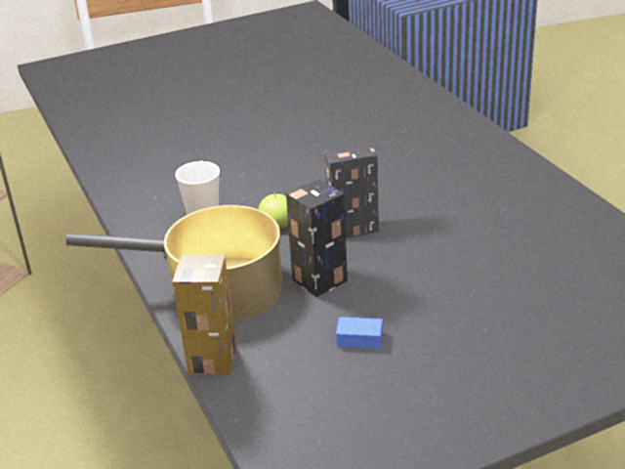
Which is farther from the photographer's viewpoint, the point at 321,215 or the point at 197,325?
the point at 321,215

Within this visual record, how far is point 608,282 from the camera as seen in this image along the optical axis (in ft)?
5.595

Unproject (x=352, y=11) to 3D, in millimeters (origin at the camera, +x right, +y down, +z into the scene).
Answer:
(138, -778, 3384)

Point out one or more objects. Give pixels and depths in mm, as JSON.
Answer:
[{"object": "block", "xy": [359, 332], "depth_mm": 1585}, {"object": "box", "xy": [356, 187], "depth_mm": 1809}]

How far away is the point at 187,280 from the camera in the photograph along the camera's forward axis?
145.9cm

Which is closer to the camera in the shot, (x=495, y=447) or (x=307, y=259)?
(x=495, y=447)

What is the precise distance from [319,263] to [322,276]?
0.030 m

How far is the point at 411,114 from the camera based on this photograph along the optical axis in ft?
7.495

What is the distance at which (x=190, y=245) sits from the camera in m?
1.776

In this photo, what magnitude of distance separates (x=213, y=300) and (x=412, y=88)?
111.2 cm

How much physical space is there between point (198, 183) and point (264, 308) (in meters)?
0.306

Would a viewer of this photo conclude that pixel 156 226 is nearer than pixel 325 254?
No

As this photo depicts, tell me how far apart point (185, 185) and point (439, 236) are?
0.496 meters

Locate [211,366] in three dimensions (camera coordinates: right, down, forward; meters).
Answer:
(-0.161, 0.211, 1.549)

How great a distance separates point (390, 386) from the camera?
4.970 feet

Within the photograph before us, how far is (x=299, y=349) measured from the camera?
160.0 centimetres

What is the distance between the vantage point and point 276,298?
171.1 centimetres

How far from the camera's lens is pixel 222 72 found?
254.3cm
